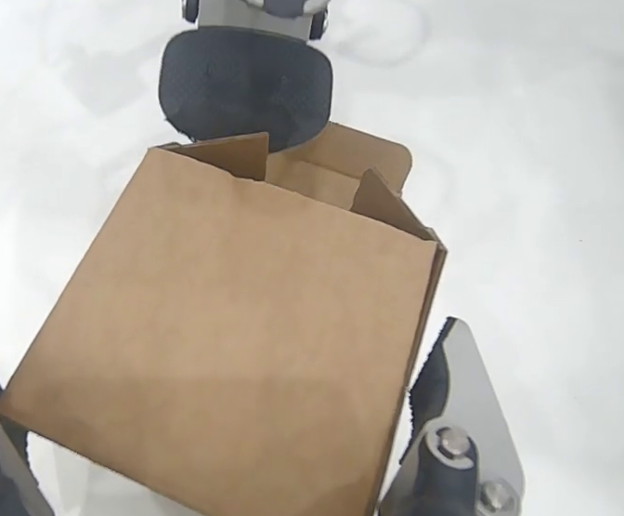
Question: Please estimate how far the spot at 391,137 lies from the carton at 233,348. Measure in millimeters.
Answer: The distance is about 187 millimeters.

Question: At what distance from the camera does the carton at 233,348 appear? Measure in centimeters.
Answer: Its depth is about 9.5 centimeters.

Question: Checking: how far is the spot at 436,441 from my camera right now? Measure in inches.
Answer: About 3.5 inches from the camera.

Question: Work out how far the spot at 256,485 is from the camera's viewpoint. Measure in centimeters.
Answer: Looks like 8.2 centimeters.

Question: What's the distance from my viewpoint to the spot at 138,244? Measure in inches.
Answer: I'd say 4.1 inches.

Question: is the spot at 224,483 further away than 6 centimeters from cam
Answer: yes

